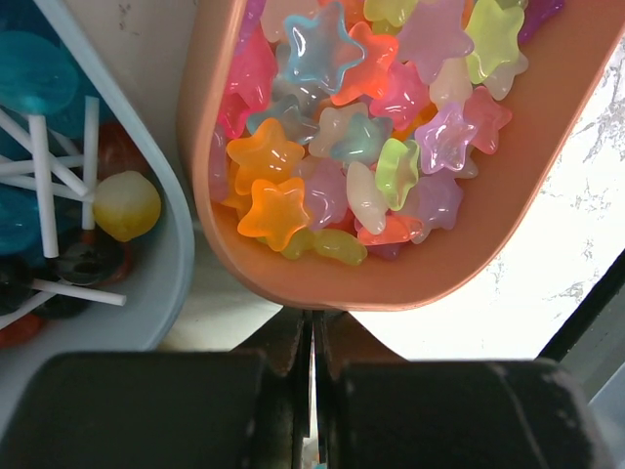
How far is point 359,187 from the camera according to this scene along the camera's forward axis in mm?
113

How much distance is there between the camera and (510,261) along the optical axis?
0.210m

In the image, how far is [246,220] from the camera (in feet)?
0.337

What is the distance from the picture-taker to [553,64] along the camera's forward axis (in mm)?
115

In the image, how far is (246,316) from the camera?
147mm

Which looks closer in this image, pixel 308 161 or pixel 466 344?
pixel 308 161

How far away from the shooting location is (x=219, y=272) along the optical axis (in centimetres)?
13.3

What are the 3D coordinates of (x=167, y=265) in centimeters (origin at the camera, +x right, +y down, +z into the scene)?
(-3.4, 0.7, 8.7)

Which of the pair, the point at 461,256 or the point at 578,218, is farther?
the point at 578,218

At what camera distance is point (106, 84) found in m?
0.061

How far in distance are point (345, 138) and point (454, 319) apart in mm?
144

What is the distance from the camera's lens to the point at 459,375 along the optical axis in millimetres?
33

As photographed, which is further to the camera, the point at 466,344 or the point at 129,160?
the point at 466,344

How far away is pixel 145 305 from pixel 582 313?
0.324m

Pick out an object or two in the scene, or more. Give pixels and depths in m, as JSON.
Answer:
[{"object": "orange tray", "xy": [542, 108], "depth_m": 0.118}]

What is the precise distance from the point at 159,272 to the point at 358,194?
0.192 ft

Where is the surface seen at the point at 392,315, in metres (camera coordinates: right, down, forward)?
(0.036, 0.038, 0.186)

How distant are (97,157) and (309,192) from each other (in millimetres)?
53
